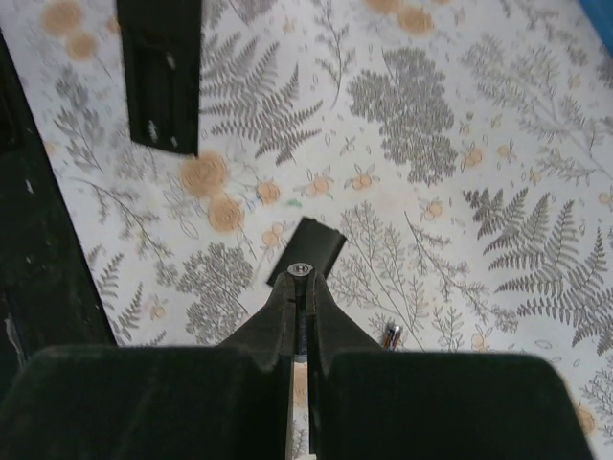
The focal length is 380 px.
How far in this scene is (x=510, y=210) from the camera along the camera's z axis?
30.2 cm

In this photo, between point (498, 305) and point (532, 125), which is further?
point (532, 125)

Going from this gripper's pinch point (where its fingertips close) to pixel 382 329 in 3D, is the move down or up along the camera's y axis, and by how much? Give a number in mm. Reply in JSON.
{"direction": "down", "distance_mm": 52}

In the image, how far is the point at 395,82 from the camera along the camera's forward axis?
330mm

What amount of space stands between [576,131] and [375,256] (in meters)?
0.205

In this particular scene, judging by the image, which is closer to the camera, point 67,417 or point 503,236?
point 67,417

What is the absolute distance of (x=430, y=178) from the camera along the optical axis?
12.17 inches

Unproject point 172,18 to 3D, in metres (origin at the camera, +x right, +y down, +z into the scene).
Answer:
(-0.058, -0.093, 0.161)

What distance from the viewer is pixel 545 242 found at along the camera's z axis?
296 mm

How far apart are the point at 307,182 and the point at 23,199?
240 millimetres

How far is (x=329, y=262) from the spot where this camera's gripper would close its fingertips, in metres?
0.141

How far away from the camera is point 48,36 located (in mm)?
345

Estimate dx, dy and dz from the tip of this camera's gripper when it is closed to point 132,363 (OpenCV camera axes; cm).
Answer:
(-1.4, -0.8, -11.6)

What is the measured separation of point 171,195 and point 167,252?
0.047m

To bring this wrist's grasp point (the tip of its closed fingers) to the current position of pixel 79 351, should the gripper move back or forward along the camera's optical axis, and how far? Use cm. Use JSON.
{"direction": "back", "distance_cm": 11.5}

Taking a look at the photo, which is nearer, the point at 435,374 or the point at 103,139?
the point at 435,374

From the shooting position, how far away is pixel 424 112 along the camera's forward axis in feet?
1.059

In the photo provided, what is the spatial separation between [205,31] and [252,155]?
0.134 metres

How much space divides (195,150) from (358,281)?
6.15 inches

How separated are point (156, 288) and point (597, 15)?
44.9cm

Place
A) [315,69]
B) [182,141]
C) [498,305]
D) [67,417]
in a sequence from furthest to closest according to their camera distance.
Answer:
[315,69] > [498,305] > [182,141] > [67,417]

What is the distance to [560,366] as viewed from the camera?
0.901 feet

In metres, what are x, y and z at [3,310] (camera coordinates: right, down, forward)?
(-0.236, 0.059, 0.289)

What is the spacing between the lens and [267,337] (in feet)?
0.277

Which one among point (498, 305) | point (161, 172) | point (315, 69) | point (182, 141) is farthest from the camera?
point (315, 69)

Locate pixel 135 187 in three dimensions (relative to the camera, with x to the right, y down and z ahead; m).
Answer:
(-0.142, -0.039, 0.311)

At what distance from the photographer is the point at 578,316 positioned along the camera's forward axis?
0.282 m
